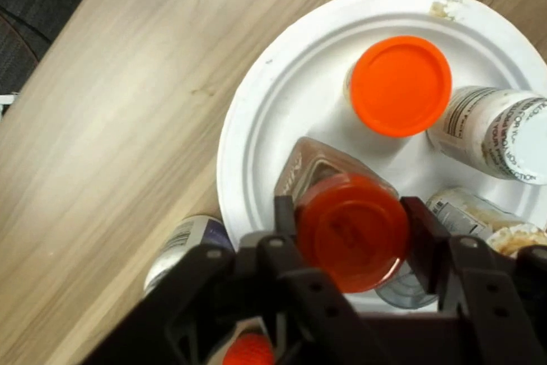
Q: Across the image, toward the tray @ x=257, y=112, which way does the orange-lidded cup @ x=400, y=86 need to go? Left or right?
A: left
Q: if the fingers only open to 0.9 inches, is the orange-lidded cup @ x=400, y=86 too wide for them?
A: yes
